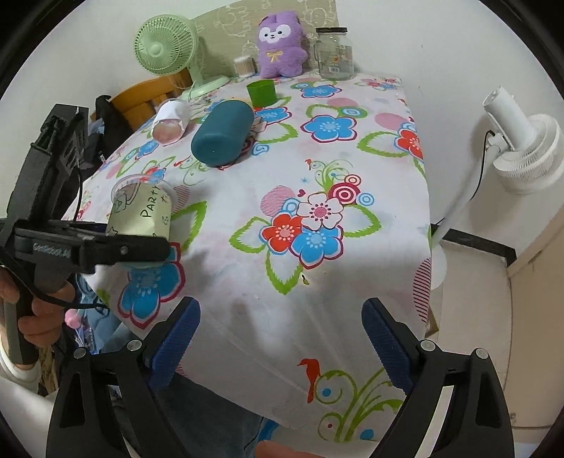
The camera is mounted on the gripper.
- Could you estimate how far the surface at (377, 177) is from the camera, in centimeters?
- Its depth is about 20.4 centimeters.
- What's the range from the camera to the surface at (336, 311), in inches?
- Around 5.6 inches.
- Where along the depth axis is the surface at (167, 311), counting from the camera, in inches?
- I'd estimate 6.5 inches.
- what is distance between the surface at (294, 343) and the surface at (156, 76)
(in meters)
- That's roughly 1.073 meters.
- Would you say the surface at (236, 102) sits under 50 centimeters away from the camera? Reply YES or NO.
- YES
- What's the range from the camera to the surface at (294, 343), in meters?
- It's about 0.135 meters away.
